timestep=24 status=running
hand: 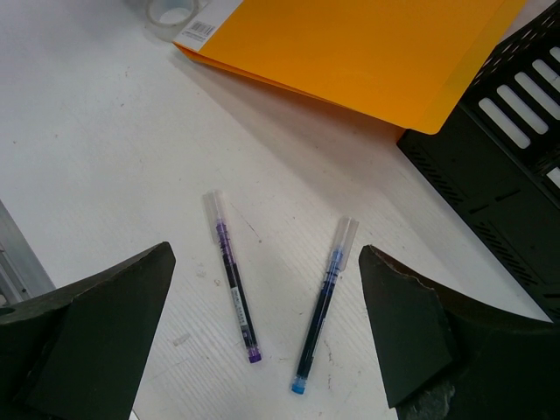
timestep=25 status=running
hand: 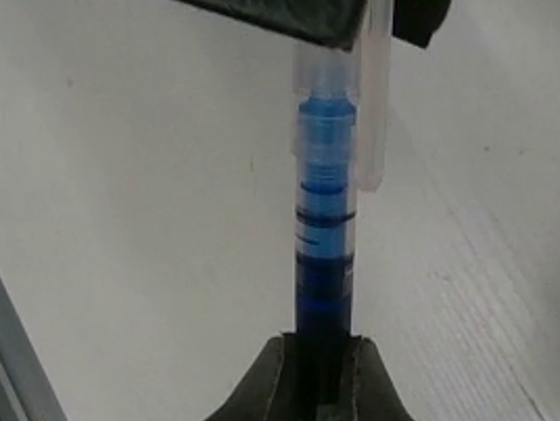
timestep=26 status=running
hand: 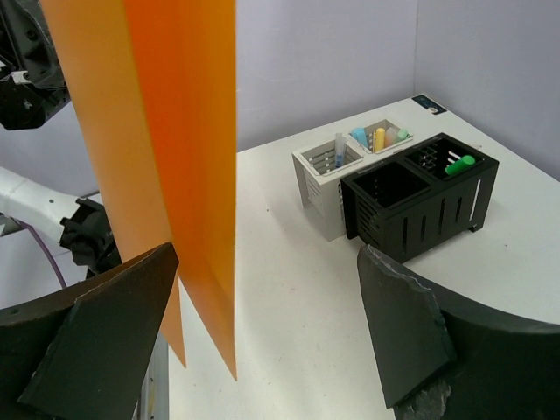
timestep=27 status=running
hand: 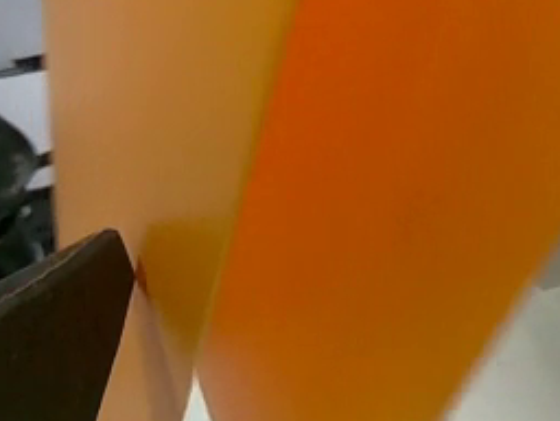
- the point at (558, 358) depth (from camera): 537 millimetres
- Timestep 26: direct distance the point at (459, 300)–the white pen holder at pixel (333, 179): 432 millimetres
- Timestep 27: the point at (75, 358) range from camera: 132 millimetres
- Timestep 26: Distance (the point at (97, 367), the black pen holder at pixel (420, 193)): 431 millimetres
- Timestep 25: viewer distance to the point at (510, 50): 230 millimetres
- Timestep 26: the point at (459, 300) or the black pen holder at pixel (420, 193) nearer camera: the point at (459, 300)
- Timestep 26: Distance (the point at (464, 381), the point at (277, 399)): 408 millimetres
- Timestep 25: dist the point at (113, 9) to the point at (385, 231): 131 millimetres
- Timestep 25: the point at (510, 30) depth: 230 millimetres
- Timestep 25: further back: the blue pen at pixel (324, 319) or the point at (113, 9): the point at (113, 9)
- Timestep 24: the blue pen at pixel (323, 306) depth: 267 millimetres
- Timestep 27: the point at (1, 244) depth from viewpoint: 625 millimetres
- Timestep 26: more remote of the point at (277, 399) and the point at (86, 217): the point at (86, 217)
